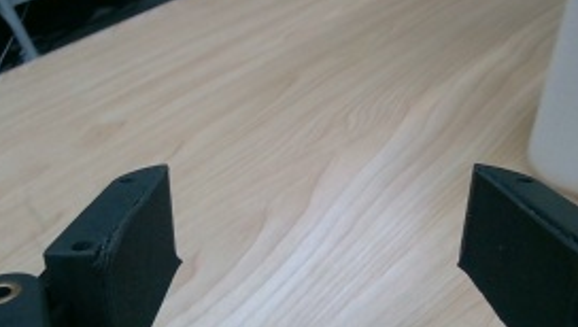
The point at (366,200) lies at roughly 28.4 centimeters from the camera.
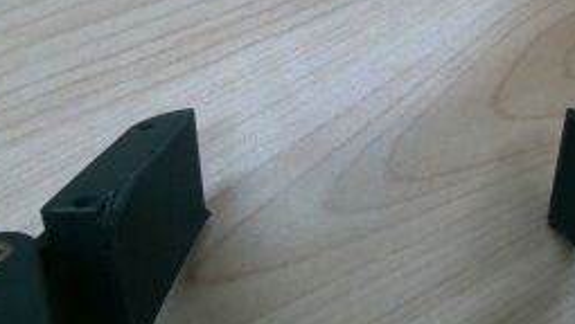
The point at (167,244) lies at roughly 7.9 centimeters from the camera.
